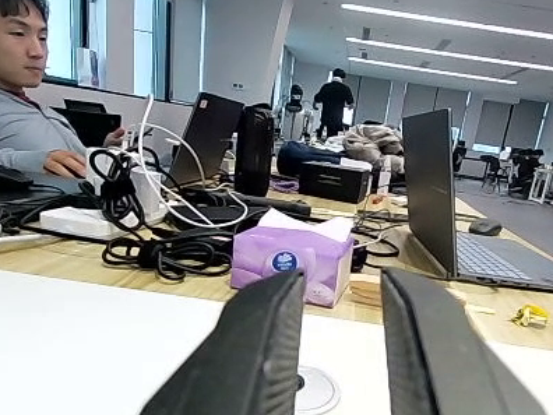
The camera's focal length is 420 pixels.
- Okay, how far behind the spot at pixel (447,365) does the spot at pixel (231,224) sit, in inches? Tell me briefly.
- Depth difference is 24.0in.
- Okay, how far behind the spot at pixel (48,322) does the spot at pixel (18,91) sit, in inches? Tell me briefly.
- Depth difference is 35.5in.
- Okay, how far behind the spot at pixel (99,368) does the spot at pixel (6,179) sit, in inches? Tell me briefly.
- Depth difference is 16.7in.
- What's the distance to the spot at pixel (10,377) from the camera position, in inches? Tell me briefly.
- Its depth is about 11.1in.
- I want to know how far the spot at pixel (447,365) is from the spot at pixel (99,368). Use inches. Tell me briefly.
- Just about 11.5in.
- Based on this photo, what's the distance between the spot at pixel (10,377) and the spot at pixel (48,322), in inches? Tell me briefly.
- About 3.1in apart.
